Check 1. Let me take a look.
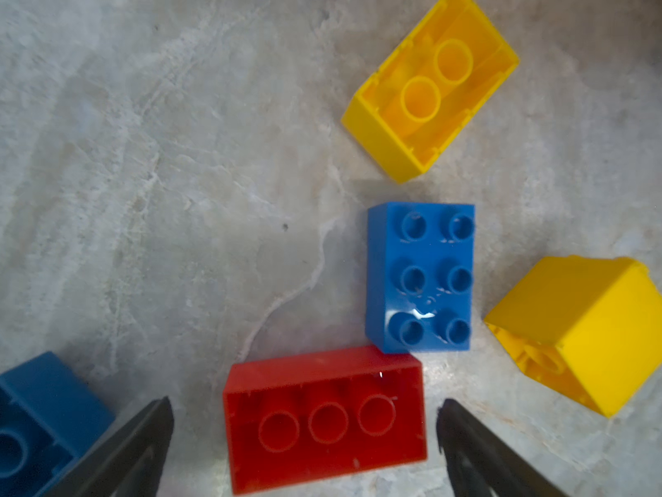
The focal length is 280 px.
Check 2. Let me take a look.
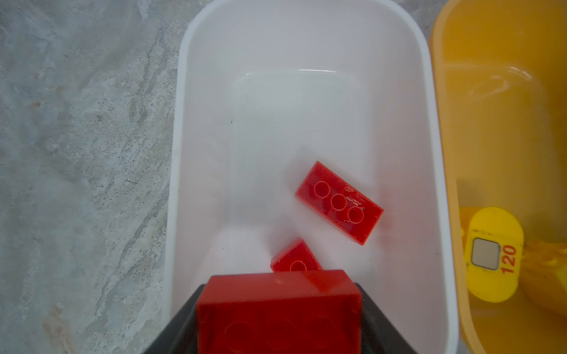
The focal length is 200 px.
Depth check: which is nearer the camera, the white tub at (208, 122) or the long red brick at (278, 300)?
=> long red brick
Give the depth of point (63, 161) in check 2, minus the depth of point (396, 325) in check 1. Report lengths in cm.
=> 9.4
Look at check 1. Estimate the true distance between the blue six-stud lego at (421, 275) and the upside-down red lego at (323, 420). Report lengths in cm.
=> 5.5
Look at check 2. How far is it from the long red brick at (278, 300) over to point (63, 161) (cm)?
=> 24.0
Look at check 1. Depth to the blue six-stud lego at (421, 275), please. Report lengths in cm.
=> 9.4
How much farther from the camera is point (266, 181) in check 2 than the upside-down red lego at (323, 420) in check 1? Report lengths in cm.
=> 9.0
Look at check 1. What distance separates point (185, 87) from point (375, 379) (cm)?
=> 11.8
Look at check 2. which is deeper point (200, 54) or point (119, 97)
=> point (119, 97)
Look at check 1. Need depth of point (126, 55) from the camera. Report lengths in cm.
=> 9.3
